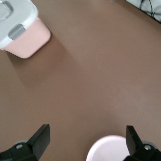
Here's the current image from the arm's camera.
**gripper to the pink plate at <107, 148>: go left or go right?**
right

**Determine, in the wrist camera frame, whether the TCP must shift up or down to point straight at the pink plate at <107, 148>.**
down

